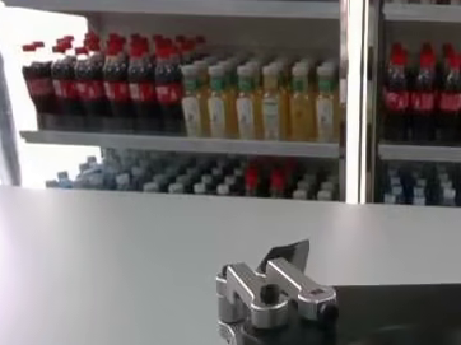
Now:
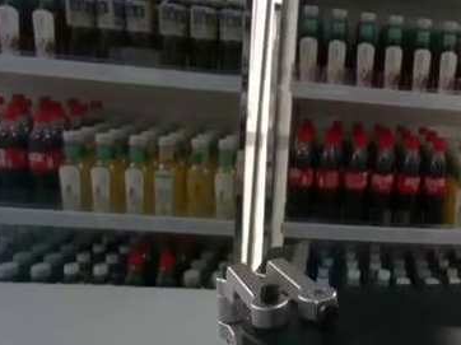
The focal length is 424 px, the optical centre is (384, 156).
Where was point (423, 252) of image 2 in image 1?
out of view
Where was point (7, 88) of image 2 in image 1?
[127, 28]
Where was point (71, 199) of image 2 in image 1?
[193, 127]
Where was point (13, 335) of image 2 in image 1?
[199, 233]
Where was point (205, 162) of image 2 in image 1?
[306, 89]
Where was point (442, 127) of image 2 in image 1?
out of view
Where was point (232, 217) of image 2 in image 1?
[334, 140]
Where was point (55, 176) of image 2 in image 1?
[179, 106]
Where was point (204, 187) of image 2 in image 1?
[305, 113]
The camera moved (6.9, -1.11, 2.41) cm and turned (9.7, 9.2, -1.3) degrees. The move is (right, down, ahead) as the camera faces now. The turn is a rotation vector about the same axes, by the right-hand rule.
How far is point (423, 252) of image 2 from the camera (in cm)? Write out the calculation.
Same point in image 1: out of view, so can't triangulate
Estimated depth: about 134.5 cm
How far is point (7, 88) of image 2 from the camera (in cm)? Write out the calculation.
Same point in image 1: (127, 28)
Lens distortion: too large to triangulate
Estimated depth: about 127.0 cm
